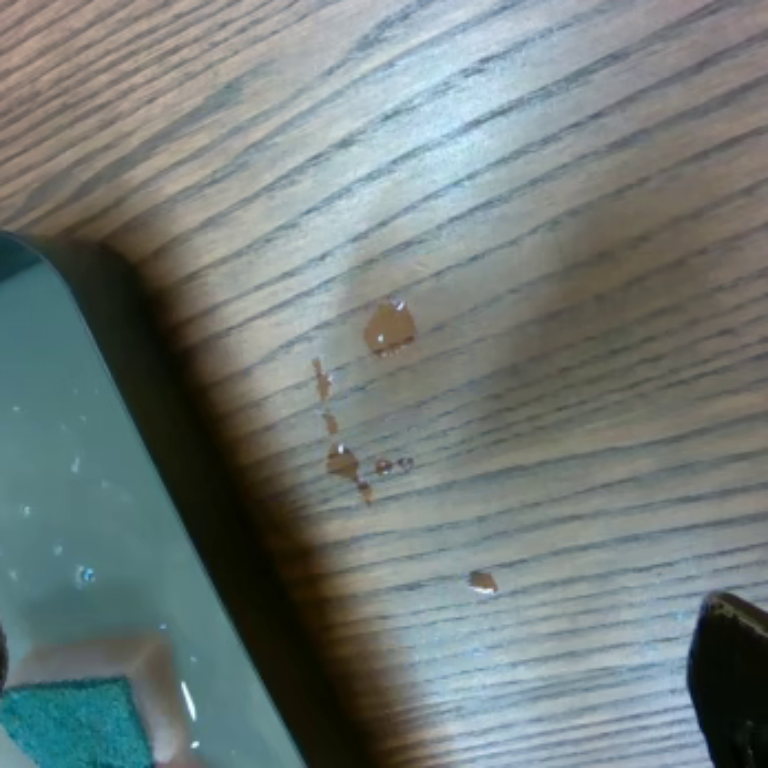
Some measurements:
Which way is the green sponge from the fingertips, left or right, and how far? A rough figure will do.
8 cm to the left.
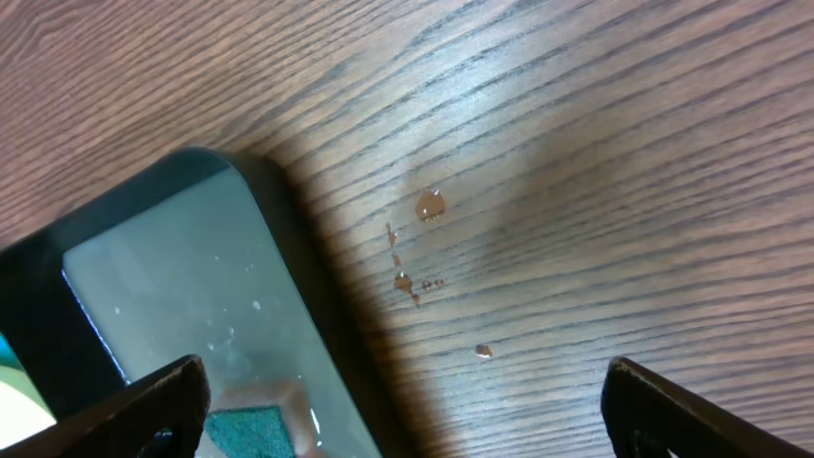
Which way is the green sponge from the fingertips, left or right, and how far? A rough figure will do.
8 cm to the left.
